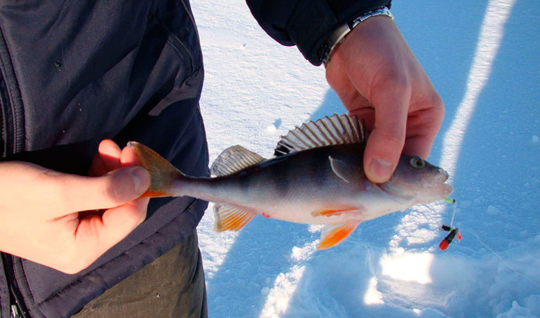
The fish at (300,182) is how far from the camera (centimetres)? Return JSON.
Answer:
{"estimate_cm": 35.9}
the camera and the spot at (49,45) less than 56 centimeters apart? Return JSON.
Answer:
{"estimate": true}
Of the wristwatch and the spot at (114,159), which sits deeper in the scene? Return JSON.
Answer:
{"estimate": "wristwatch"}
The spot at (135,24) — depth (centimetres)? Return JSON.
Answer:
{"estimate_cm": 35.0}
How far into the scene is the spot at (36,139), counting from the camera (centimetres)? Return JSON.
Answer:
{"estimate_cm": 31.7}
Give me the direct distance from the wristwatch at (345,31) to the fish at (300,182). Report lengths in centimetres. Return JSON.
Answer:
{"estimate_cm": 12.0}
